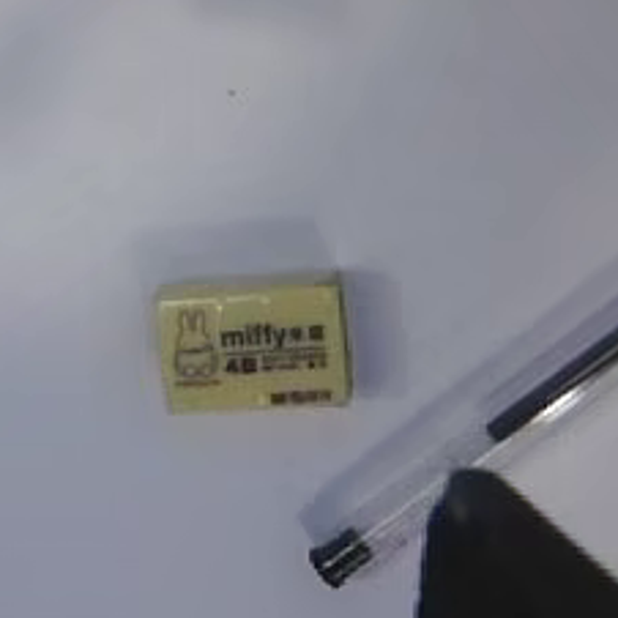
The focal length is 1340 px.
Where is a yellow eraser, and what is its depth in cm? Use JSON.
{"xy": [252, 345], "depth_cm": 22.9}
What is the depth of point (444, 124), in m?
0.227
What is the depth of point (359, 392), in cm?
23.8
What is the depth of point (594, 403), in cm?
22.9
